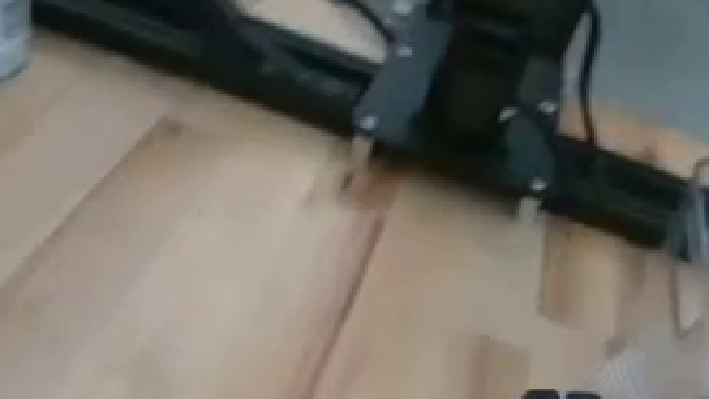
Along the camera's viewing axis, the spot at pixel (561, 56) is 48.0 cm out.
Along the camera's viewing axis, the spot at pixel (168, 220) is 43.4 cm out.
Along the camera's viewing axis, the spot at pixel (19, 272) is 38.4 cm out.
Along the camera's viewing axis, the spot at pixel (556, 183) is 52.3 cm out.
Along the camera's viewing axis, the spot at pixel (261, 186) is 47.4 cm out.
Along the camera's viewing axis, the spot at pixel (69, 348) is 35.7 cm out.
